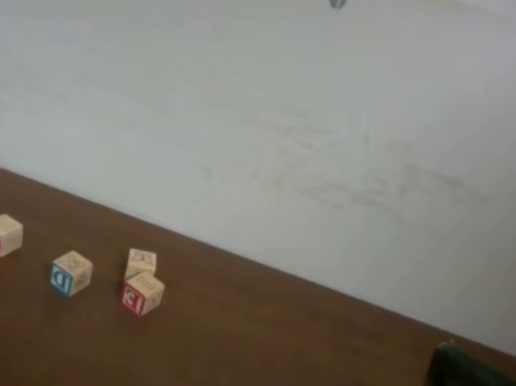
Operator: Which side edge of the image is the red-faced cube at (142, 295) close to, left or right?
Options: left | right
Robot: left
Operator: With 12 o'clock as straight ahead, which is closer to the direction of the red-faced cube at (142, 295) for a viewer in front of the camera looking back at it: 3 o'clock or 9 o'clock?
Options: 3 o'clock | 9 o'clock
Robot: 3 o'clock
